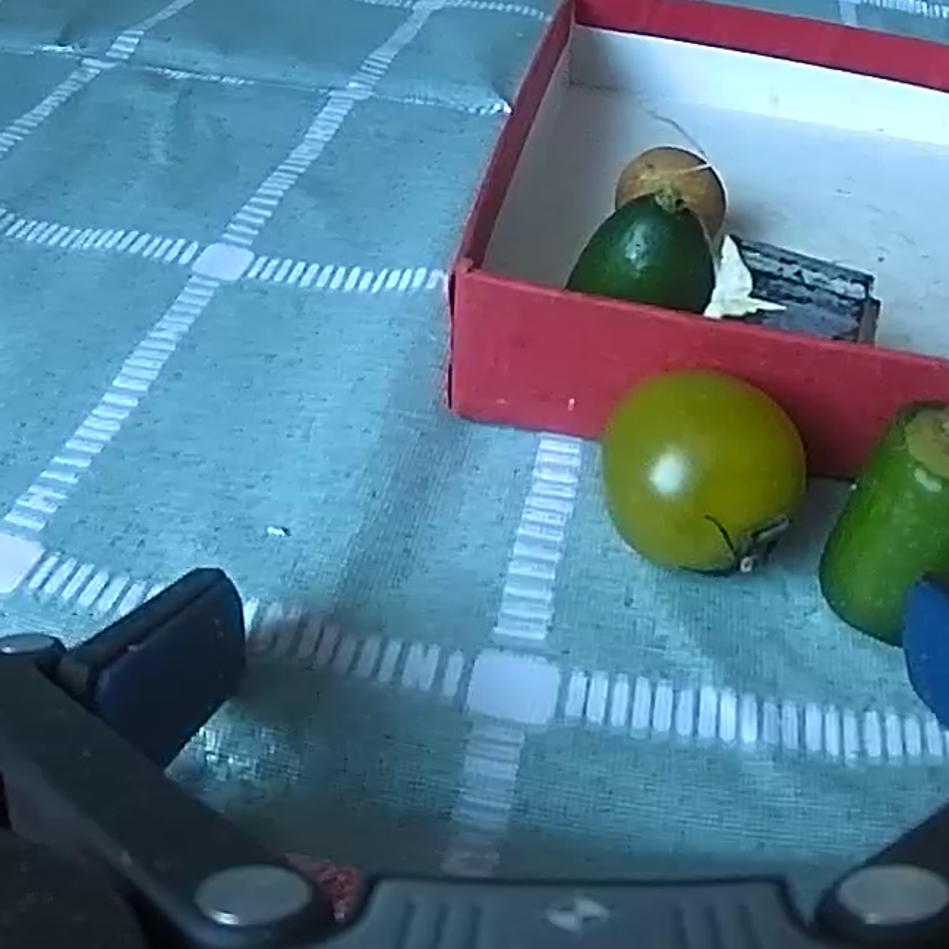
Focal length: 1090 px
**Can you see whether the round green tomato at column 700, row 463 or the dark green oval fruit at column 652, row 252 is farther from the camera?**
I think the dark green oval fruit.

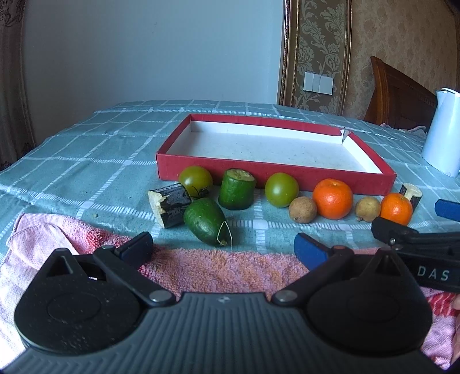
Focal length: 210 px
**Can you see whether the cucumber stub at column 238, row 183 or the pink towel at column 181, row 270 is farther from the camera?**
I think the cucumber stub.

